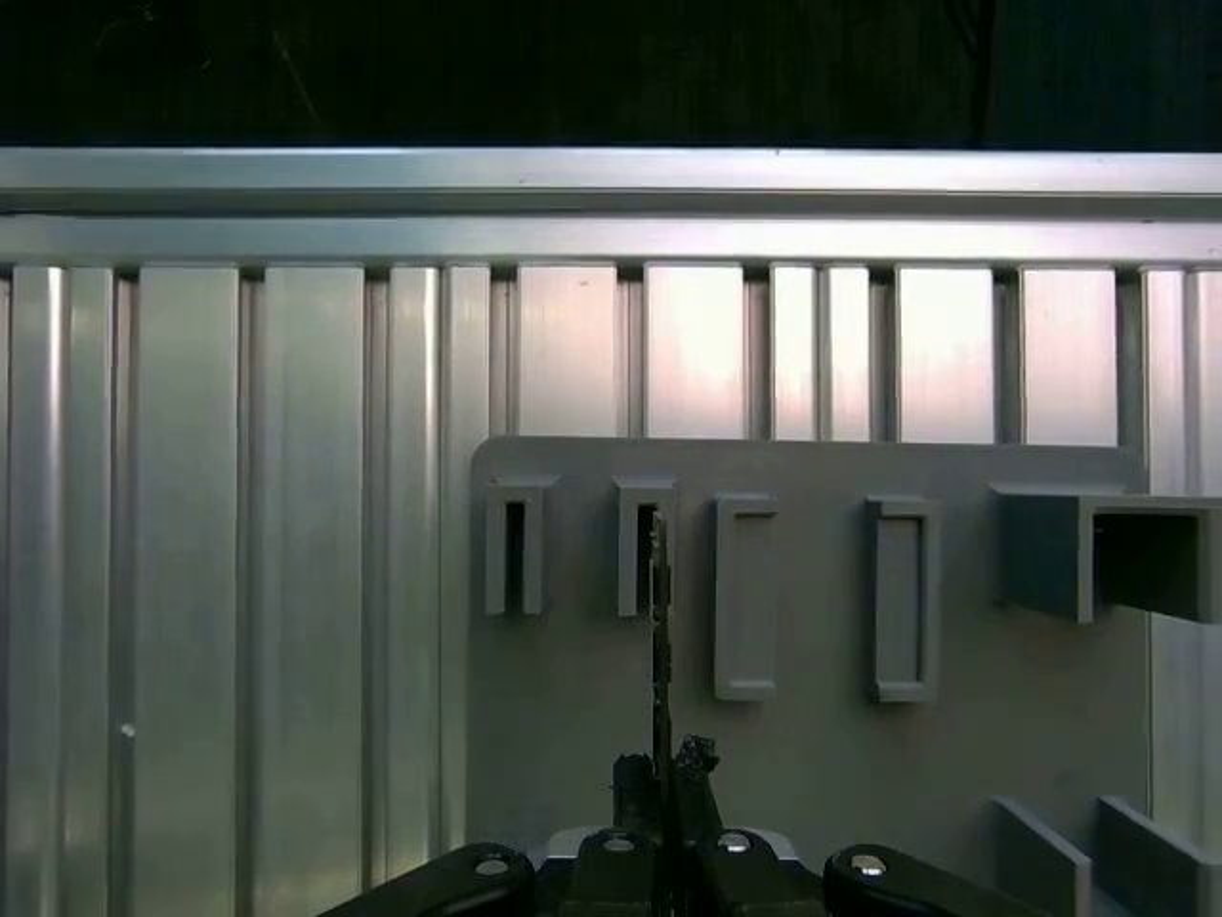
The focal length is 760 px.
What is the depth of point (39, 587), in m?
0.23
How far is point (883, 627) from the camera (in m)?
0.22
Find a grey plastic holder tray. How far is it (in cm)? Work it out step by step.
Pixel: (888, 663)
Opposite edges: (470, 667), (1144, 681)
Apparent size = √((1144 − 470)² + (681 − 667)²) = 674 px
Physical size ≈ 20.6 cm
Distance = focal length × physical size ÷ apparent size = 760 × 20.6 ÷ 674 = 23.2 cm
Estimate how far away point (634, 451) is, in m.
0.23
